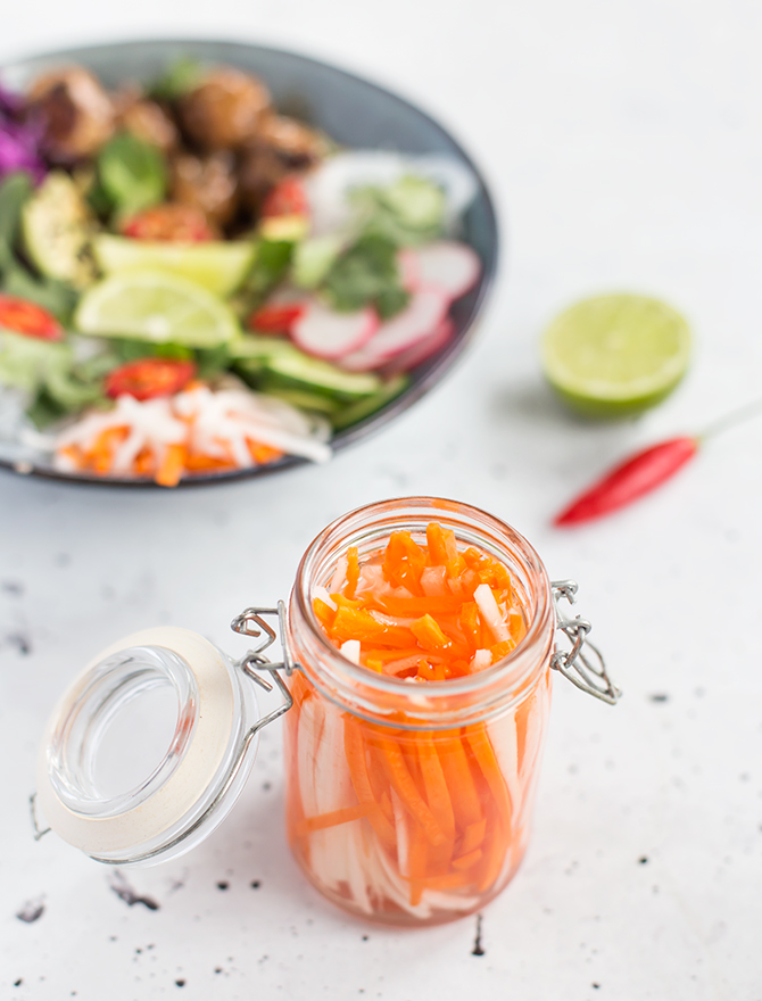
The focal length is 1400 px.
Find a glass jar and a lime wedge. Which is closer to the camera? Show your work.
Glass jar: at (347, 738), depth ≈ 36.1 cm
Lime wedge: at (156, 311), depth ≈ 59.7 cm
Depths: 36.1 < 59.7
Closer to the camera: glass jar
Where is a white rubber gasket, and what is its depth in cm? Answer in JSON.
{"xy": [181, 776], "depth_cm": 35.7}
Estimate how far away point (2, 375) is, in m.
0.544
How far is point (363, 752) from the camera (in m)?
0.360
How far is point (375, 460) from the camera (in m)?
0.560
